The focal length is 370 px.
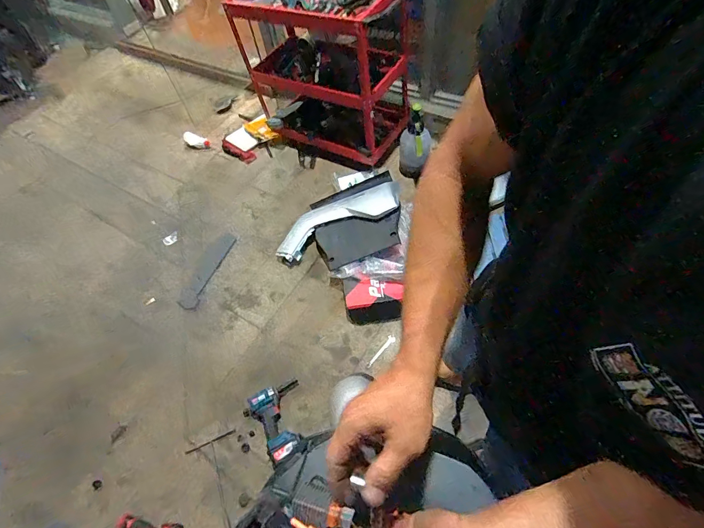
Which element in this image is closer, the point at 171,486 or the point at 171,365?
the point at 171,486

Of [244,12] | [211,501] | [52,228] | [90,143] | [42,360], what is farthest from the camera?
[90,143]

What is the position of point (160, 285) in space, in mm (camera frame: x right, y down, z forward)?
(-797, 89, 1540)

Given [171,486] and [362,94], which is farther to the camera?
[362,94]

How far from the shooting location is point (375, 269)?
138.9 cm

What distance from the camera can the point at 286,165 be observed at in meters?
1.901

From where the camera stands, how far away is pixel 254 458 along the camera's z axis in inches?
47.31

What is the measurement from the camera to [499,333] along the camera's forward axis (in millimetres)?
535

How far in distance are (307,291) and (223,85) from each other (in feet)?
4.878

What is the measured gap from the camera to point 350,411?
33.2cm

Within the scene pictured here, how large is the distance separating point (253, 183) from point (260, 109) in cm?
52.4

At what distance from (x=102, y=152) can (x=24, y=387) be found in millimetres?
1210

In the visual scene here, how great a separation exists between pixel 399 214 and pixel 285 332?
64.0 centimetres

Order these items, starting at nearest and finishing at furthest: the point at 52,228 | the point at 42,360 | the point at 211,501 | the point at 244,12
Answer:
the point at 211,501
the point at 244,12
the point at 42,360
the point at 52,228

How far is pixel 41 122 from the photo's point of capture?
2.070 m

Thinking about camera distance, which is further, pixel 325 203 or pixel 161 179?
pixel 161 179

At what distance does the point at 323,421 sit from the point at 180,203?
1.269 meters

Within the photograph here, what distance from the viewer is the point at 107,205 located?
181.6cm

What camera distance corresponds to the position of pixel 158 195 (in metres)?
1.864

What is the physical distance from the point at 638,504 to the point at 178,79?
257.8cm

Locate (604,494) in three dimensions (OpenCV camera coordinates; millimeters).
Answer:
(205, 187, 309)

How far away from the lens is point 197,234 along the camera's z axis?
1.698m

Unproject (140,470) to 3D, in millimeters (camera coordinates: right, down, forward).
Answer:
(-690, 671, 1205)
